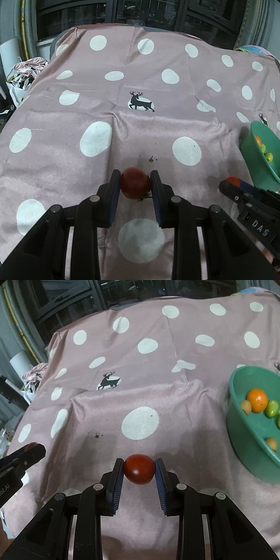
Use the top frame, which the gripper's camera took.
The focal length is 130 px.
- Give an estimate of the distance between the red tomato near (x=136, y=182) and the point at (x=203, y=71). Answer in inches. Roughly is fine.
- 21 inches
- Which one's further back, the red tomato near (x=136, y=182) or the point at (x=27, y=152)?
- the point at (x=27, y=152)
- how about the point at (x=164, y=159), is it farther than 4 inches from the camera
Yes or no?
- yes
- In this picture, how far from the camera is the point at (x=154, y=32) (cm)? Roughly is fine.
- 40 centimeters
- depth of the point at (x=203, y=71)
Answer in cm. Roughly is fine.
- 45 centimeters
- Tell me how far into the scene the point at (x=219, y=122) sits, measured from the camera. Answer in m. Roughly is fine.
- 0.28 meters
